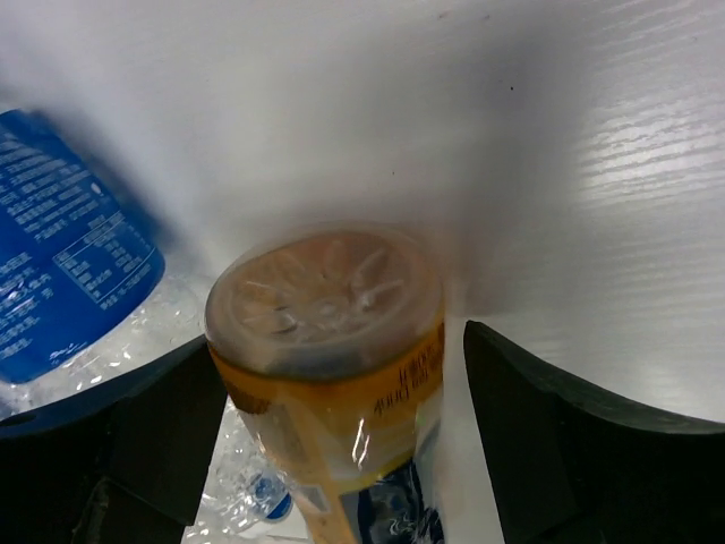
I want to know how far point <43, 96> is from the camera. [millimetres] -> 144 mm
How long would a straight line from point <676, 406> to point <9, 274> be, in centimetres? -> 21.6 cm
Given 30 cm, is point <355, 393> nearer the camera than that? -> Yep
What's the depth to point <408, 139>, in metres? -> 0.123 m
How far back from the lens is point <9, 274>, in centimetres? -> 12.1 cm
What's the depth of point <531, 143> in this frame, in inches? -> 4.6 in
